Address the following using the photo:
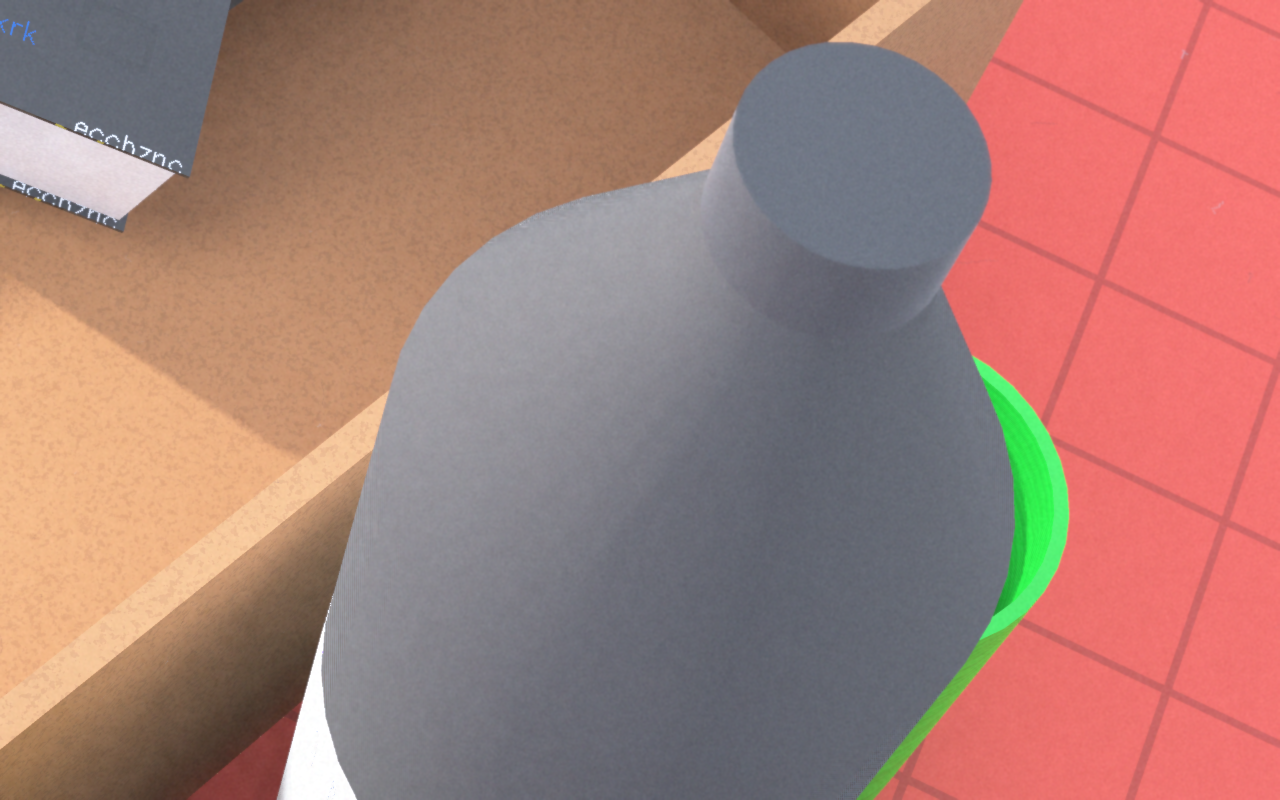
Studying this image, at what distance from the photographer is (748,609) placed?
1.133 feet

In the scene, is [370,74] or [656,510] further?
[370,74]

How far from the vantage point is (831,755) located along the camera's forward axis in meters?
0.364

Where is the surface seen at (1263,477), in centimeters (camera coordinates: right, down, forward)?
(15.1, 1.9, 67.8)

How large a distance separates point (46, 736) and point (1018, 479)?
7.77 inches

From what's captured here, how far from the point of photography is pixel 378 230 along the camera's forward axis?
2.150ft

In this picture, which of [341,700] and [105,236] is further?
[105,236]

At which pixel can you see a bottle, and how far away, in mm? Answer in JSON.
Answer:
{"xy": [683, 477], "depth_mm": 336}

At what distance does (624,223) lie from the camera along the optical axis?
0.348m

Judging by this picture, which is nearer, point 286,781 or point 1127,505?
point 286,781

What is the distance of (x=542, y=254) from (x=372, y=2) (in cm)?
33.7

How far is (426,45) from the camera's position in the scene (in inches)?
26.87

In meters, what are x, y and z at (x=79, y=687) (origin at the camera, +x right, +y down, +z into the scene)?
(-0.093, 0.048, 0.467)

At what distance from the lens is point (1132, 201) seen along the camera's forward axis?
708 mm

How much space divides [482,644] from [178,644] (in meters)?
0.149

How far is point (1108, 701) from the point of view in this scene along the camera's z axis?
64.1cm

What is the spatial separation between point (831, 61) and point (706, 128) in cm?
37.2

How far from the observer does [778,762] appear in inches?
14.22
